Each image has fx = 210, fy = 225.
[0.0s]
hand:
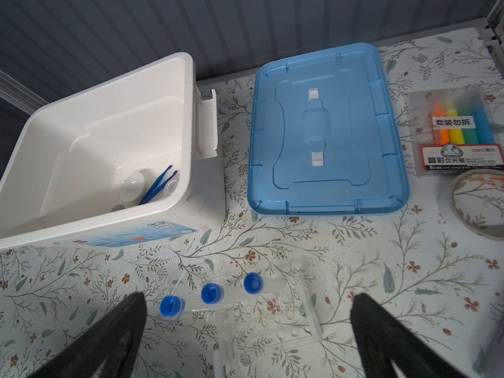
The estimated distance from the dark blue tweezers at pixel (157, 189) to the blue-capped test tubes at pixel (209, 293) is 0.312 meters.
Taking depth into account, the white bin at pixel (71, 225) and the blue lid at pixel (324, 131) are 0.393 meters apart.
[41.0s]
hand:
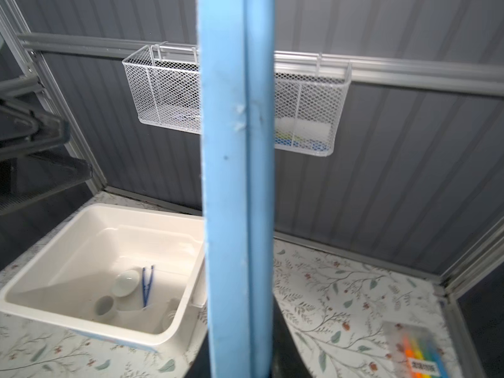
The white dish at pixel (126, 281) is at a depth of 0.543 meters.
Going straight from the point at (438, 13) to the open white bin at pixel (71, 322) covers 0.699 meters.
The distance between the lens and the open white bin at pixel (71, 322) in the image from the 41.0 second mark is 0.332 meters.
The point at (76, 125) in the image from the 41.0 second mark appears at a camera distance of 0.695 meters.
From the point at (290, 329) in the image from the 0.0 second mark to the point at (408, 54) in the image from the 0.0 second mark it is 0.498 meters.
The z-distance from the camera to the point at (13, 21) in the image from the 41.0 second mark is 0.504 meters.
